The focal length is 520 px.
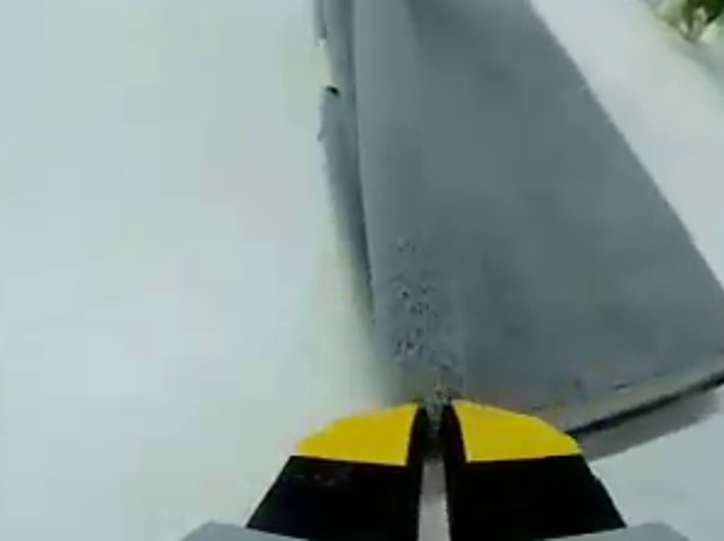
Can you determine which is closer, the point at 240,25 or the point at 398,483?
the point at 398,483

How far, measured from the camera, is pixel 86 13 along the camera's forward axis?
18.4cm

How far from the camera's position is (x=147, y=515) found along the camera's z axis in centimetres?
10.5

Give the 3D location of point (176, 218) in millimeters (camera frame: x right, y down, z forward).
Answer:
(-58, -14, 154)

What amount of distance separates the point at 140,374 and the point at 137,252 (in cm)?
3.7

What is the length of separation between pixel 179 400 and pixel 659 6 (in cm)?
97.0

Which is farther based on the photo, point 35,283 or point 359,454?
point 35,283

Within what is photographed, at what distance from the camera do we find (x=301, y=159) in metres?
0.190

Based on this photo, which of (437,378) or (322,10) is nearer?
(437,378)

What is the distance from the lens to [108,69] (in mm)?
174

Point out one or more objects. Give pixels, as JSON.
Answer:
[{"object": "grey towel", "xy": [510, 201]}]

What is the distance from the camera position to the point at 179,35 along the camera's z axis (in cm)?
20.1

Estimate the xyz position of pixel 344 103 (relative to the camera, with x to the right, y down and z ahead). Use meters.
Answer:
(-0.008, -0.069, 0.210)

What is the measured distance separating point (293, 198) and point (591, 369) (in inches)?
4.59

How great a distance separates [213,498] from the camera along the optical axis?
114mm

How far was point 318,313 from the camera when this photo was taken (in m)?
0.156

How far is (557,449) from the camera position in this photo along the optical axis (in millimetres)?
89

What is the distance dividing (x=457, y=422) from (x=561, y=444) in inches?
0.87
